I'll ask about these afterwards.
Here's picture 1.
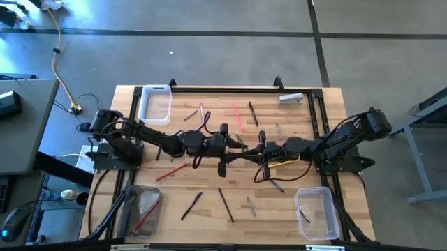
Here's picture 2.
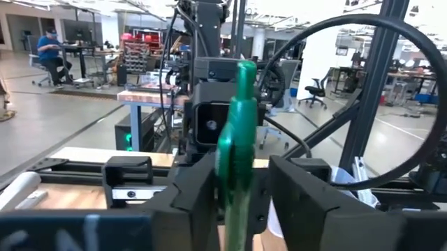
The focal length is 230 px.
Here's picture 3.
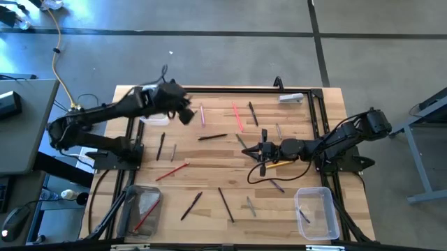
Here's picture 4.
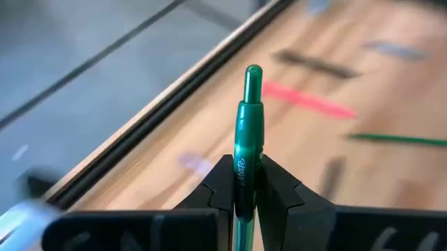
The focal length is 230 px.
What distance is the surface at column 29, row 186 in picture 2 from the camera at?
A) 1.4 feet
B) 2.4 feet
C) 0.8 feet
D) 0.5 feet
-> A) 1.4 feet
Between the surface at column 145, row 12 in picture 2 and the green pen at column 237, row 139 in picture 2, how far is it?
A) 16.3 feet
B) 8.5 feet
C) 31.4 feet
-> A) 16.3 feet
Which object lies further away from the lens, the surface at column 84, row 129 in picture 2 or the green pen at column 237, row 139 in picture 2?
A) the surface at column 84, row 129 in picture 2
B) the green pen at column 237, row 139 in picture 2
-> A) the surface at column 84, row 129 in picture 2
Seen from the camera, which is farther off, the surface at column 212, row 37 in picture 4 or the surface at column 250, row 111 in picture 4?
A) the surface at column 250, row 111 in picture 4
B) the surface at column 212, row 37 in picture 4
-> B) the surface at column 212, row 37 in picture 4
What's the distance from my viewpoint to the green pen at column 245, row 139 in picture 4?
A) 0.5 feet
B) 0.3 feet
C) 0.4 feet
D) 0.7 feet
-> B) 0.3 feet
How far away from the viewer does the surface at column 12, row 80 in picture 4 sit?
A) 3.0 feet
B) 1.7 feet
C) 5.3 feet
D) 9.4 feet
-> C) 5.3 feet
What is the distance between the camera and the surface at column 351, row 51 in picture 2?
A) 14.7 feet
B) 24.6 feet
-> A) 14.7 feet
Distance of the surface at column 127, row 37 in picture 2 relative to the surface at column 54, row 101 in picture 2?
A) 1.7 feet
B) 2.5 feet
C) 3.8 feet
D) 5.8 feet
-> D) 5.8 feet
